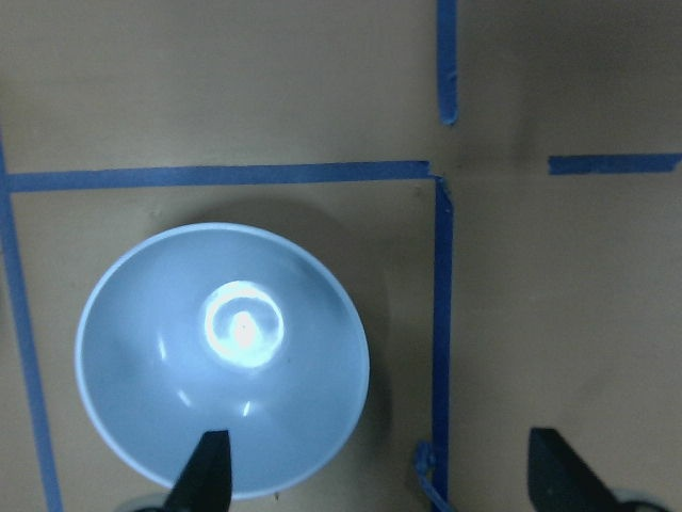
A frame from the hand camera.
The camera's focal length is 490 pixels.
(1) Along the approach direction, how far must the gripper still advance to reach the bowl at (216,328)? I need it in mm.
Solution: 119 millimetres
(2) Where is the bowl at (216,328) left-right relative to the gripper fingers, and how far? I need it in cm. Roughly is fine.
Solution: left: 8 centimetres
